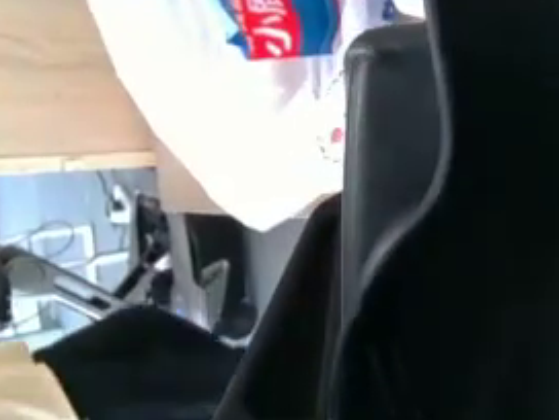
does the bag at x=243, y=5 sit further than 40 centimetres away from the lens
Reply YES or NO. YES
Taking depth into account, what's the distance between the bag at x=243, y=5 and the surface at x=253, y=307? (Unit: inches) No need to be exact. Roughly 69 inches in a straight line.
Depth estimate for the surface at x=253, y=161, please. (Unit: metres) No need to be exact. That's 0.58 metres.
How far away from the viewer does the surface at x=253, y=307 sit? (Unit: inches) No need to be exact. It's 87 inches away.
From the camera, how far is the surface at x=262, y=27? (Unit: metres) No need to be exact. It's about 0.51 metres away.
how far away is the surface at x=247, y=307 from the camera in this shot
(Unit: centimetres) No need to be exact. Its depth is about 221 centimetres.
